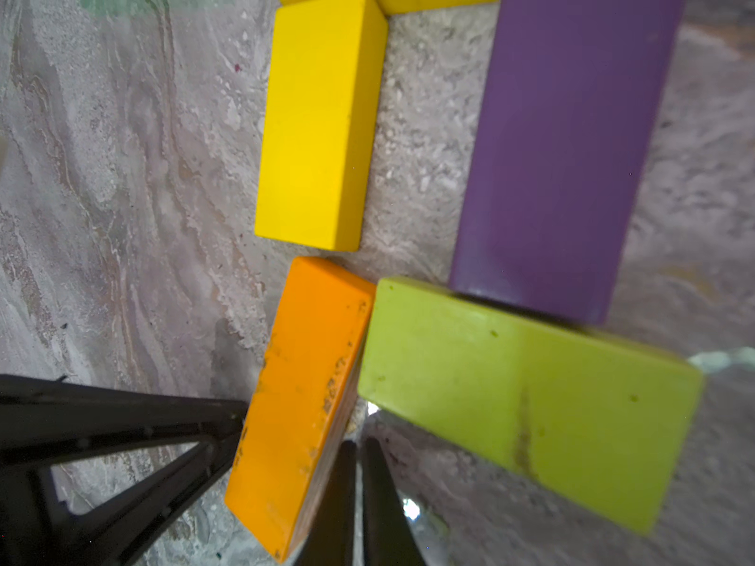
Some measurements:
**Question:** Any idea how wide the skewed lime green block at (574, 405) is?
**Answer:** I'd put it at 2.9 centimeters.

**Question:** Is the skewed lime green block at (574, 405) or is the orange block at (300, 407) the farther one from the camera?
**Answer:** The farther one is the orange block.

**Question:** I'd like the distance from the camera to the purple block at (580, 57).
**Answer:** The camera is 5.7 centimeters from the purple block at (580, 57).

